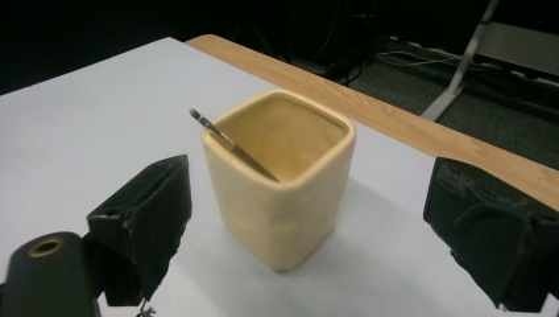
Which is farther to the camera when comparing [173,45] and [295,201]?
[173,45]

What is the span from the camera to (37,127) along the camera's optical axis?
0.367 metres

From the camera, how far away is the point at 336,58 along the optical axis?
1549 mm

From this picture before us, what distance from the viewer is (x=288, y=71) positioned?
50.8cm

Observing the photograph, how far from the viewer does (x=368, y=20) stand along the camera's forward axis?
1.563m

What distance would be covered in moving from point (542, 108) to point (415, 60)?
2.309 ft

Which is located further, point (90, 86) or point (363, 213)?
point (90, 86)

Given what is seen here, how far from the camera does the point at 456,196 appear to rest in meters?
0.079

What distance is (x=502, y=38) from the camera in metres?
1.259

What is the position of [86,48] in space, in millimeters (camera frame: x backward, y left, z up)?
(-928, 629, 358)

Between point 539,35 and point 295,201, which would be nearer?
point 295,201

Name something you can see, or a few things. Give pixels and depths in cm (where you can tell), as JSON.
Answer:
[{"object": "cup", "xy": [280, 178]}, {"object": "thin metal handle", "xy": [231, 143], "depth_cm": 19.1}]

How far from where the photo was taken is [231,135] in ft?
0.690

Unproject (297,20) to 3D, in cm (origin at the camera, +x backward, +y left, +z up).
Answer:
(-147.1, -9.4, 70.8)

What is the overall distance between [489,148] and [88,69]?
618 millimetres

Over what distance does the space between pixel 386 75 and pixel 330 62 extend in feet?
1.250

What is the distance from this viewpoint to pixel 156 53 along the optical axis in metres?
0.517

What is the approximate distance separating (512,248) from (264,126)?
0.188 m
